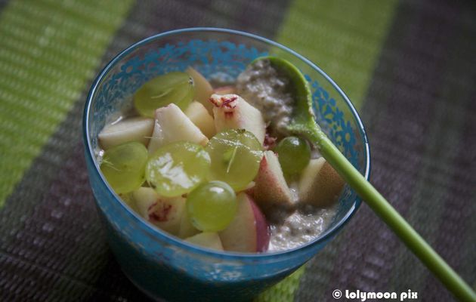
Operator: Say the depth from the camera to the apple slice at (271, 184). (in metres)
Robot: Its depth is about 0.273 m.
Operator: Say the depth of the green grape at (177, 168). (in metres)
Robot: Its depth is about 0.258 m.
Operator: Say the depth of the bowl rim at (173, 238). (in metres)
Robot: Its depth is about 0.241 m.
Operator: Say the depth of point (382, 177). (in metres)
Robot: Its depth is about 0.341 m.
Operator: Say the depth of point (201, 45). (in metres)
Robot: Its depth is about 0.314 m.
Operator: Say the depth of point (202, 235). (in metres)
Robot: Its depth is about 0.256 m.
